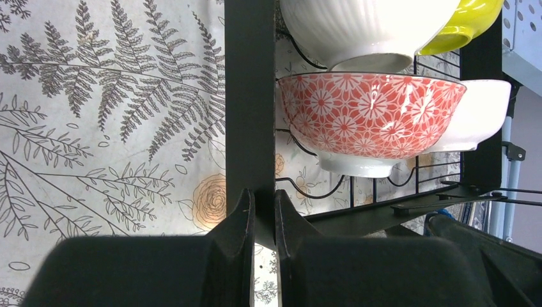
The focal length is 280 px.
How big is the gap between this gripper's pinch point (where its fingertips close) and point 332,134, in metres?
0.048

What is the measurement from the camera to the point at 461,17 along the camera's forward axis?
8.59 inches

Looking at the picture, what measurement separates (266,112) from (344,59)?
7.2 cm

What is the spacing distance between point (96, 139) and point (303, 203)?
0.164 metres

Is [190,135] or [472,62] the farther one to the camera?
[472,62]

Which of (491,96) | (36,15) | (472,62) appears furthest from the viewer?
(472,62)

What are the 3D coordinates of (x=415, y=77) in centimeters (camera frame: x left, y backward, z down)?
(-7.0, -13.2, -3.8)

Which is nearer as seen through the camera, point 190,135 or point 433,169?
point 190,135

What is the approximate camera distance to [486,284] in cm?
18.4

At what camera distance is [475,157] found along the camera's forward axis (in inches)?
13.90

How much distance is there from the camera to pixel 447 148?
236 millimetres

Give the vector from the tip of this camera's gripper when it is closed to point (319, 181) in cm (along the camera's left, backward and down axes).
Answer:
(-4.7, -10.8, 0.5)

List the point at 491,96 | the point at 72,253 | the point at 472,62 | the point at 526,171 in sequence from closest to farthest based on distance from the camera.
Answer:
the point at 72,253 → the point at 491,96 → the point at 472,62 → the point at 526,171

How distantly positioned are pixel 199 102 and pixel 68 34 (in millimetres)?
77

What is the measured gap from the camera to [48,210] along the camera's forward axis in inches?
5.40

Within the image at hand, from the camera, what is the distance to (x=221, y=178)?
0.196 m

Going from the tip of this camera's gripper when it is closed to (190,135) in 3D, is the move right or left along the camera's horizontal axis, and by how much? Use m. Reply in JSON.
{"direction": "left", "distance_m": 0.052}

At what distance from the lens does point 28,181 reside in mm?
132

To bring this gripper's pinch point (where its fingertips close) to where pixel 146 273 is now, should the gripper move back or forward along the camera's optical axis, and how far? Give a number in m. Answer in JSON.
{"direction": "back", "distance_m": 0.118}

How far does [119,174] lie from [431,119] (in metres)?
0.175

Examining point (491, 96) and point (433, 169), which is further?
point (433, 169)

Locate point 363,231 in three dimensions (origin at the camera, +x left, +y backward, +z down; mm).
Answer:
(-73, -220, 60)

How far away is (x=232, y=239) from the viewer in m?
0.080

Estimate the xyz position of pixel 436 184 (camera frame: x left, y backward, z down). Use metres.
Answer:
(-0.239, -0.398, 0.041)

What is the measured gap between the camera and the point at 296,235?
0.082m

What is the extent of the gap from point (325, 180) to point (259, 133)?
0.460ft

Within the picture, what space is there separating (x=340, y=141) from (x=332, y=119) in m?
0.014
